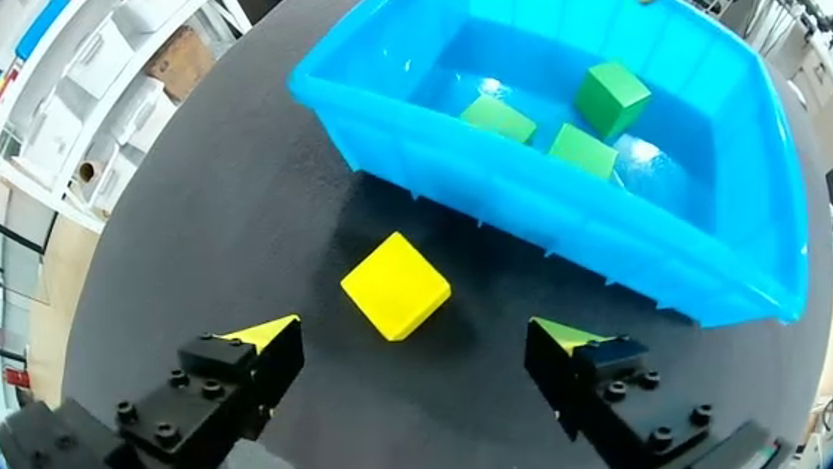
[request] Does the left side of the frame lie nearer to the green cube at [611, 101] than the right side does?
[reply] no
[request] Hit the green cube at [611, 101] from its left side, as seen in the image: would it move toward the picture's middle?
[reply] no
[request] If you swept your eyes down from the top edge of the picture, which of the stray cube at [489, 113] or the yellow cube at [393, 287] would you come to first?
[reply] the stray cube
